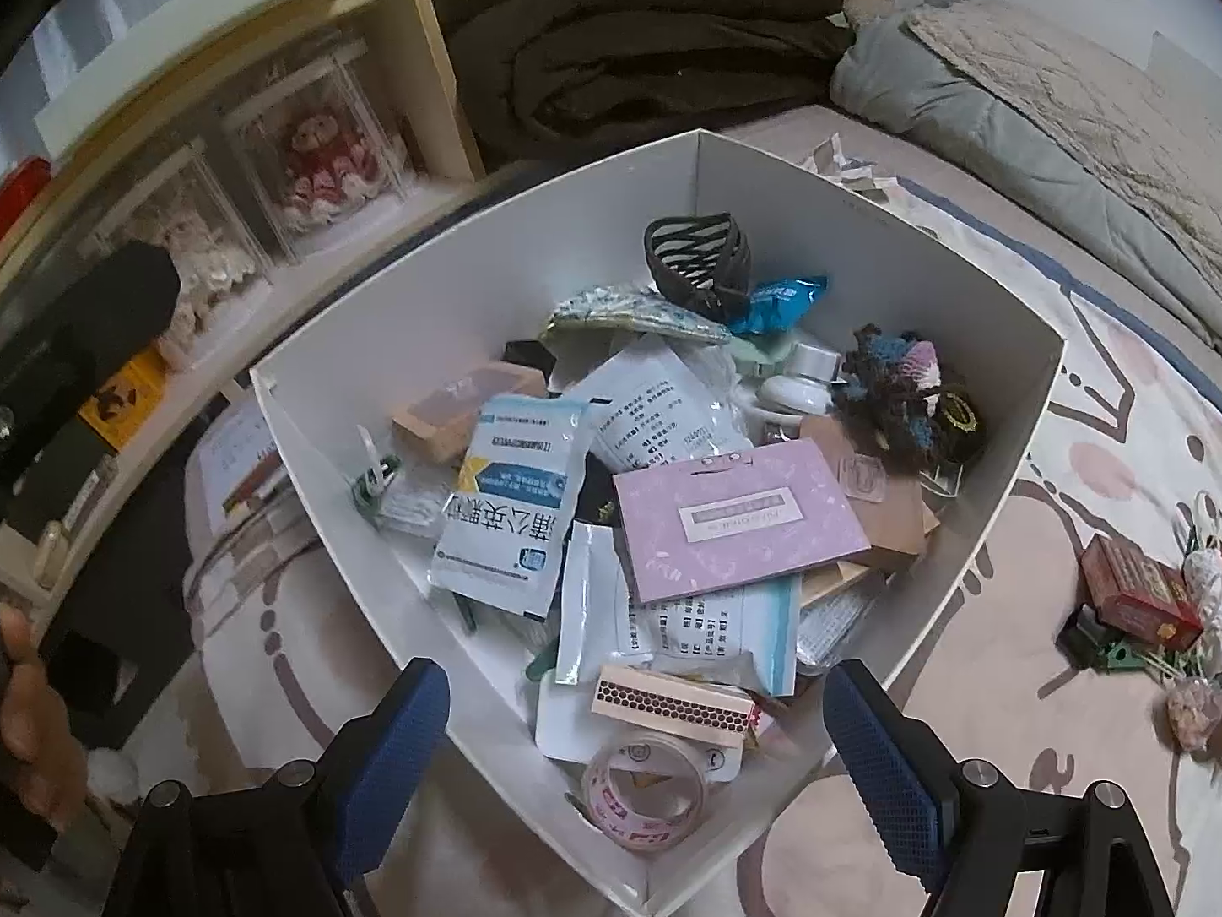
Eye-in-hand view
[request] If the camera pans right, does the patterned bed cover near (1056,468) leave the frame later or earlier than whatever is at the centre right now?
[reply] later
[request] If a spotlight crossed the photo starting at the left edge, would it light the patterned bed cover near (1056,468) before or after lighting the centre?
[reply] after
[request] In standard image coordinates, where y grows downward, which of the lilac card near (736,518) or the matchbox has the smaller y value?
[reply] the lilac card
